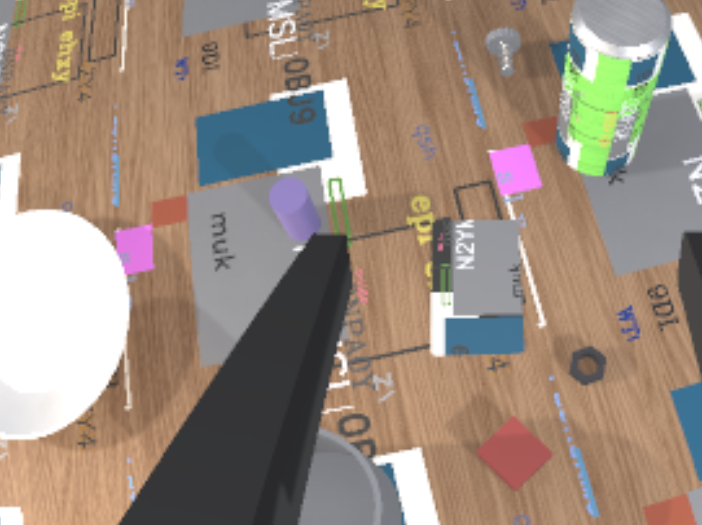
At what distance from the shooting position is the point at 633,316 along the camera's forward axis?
0.434 m

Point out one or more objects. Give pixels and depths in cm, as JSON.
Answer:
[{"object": "bolt", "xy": [503, 47], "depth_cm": 49.9}, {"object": "mug", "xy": [343, 515], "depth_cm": 41.8}, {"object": "block", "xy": [514, 453], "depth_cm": 40.2}, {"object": "card", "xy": [475, 288], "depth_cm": 45.7}, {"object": "nut", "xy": [597, 358], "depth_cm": 42.0}, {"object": "can", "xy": [610, 73], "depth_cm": 36.6}]

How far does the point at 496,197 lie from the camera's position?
1.565 ft

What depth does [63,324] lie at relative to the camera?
0.489 metres

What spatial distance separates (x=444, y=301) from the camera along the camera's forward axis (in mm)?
457

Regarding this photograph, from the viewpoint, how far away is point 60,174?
53.9cm

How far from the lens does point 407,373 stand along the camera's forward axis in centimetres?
44.6

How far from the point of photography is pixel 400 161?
0.498m
